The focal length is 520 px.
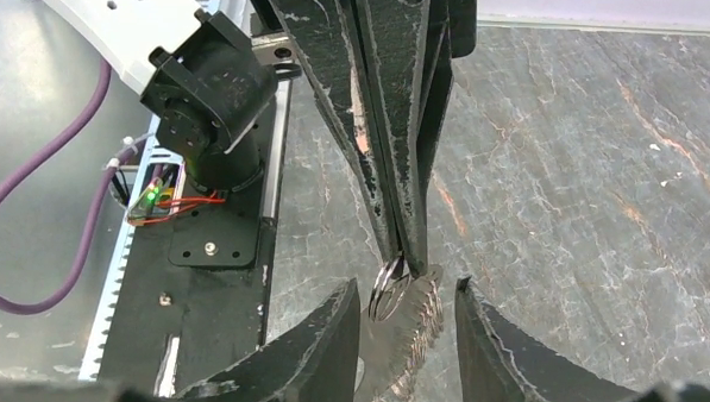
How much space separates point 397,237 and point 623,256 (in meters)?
0.375

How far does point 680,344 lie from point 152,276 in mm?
438

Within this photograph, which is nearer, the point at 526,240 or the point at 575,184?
the point at 526,240

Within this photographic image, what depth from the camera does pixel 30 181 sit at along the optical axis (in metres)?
0.490

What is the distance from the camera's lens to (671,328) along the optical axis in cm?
40.0

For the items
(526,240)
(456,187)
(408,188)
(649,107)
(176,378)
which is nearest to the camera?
(408,188)

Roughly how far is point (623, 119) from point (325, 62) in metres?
0.500

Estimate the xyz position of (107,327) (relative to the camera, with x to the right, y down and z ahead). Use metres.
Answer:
(-0.188, 0.098, 0.411)

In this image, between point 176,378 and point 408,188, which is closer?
point 408,188

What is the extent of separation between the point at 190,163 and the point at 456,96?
10.96 inches

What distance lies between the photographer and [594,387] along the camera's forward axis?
0.070m

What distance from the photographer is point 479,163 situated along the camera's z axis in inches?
19.67

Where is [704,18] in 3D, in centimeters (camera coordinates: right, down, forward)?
(48.9, -25.7, 68.1)

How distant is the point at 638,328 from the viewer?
0.401 metres

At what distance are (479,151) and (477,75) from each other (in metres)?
0.109

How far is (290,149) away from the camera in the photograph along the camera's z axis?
0.511 meters

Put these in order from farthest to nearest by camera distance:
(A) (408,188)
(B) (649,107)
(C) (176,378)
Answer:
(B) (649,107)
(C) (176,378)
(A) (408,188)

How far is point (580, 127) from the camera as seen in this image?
0.526 metres

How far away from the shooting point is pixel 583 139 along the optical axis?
20.31 inches

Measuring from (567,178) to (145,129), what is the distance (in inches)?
16.29

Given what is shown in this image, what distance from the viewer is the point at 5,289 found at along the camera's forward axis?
0.430 metres

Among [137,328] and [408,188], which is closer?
[408,188]

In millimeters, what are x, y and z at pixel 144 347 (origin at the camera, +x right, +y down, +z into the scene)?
(-157, 111, 399)
